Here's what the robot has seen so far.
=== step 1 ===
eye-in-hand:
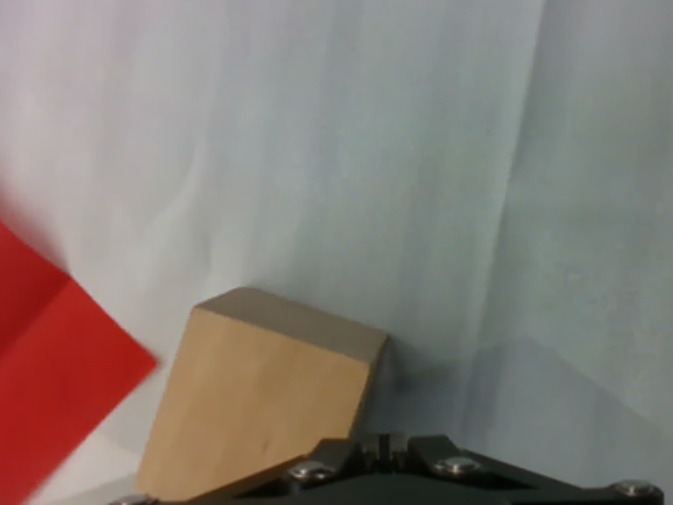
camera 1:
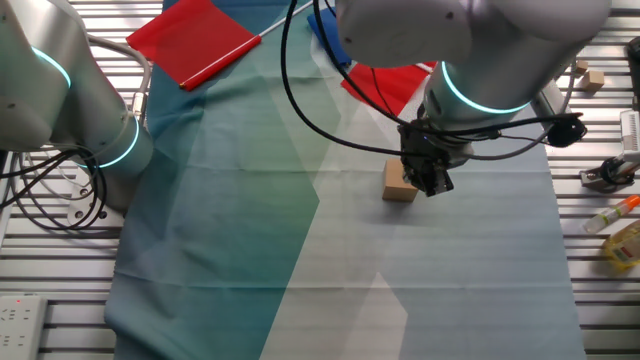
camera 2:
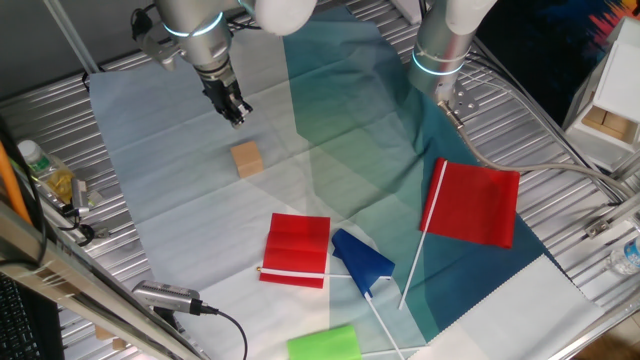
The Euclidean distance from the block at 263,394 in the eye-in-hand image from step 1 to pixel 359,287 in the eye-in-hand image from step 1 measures 8.4 cm.
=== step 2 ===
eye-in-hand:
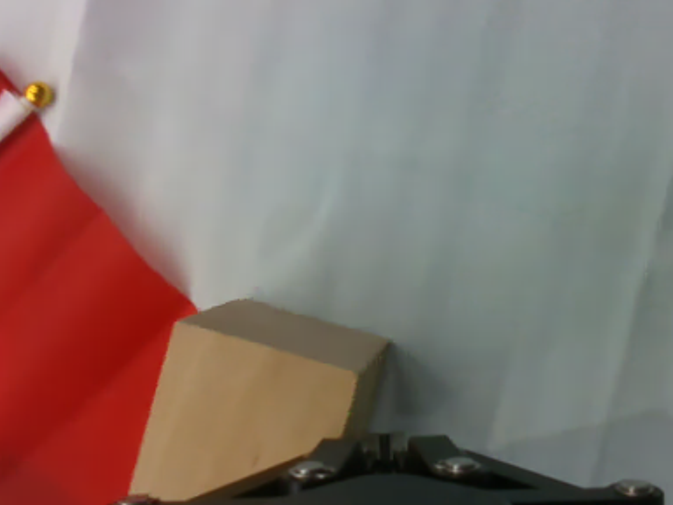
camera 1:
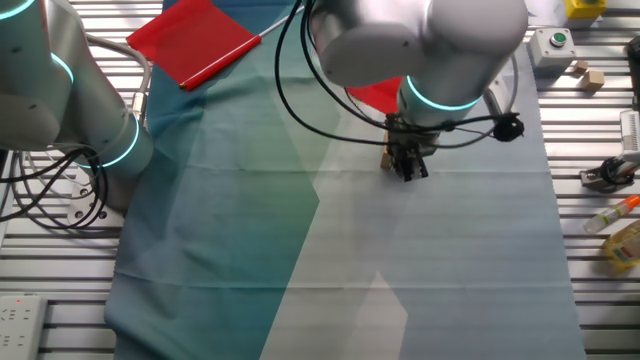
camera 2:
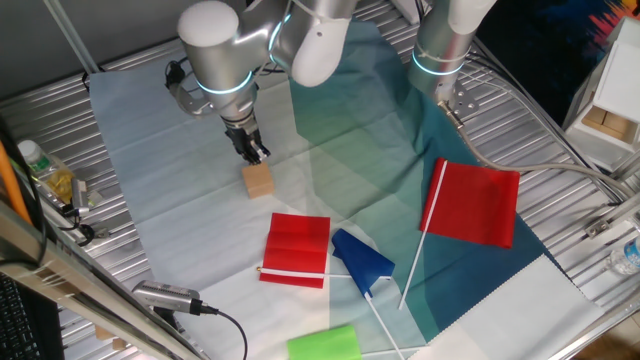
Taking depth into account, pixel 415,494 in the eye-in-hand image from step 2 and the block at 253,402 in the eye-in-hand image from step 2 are 10.8 cm apart.
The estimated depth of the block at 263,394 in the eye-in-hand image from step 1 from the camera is 22.0 cm.
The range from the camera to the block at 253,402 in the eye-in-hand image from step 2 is 21.7 cm.
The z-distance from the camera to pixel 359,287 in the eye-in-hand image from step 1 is 29.5 cm.
